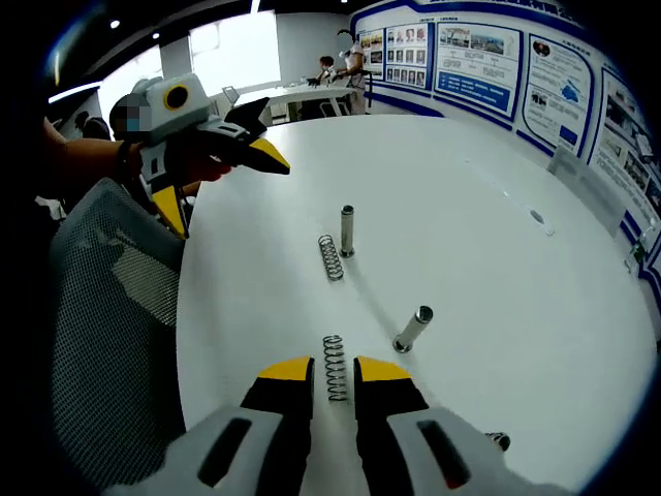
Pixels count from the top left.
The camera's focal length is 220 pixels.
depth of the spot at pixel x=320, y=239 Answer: Roughly 9.2 inches.
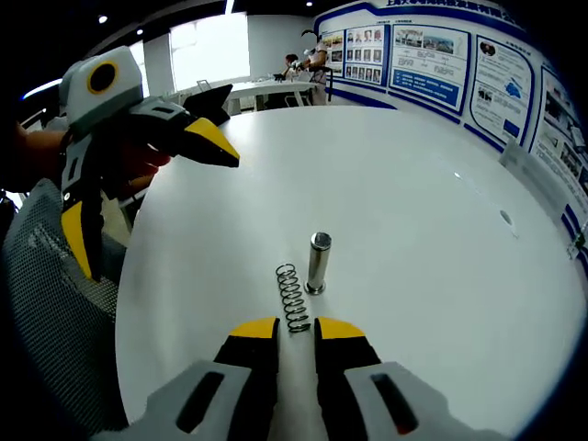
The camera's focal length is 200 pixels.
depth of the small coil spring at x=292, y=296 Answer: Roughly 5.5 inches.
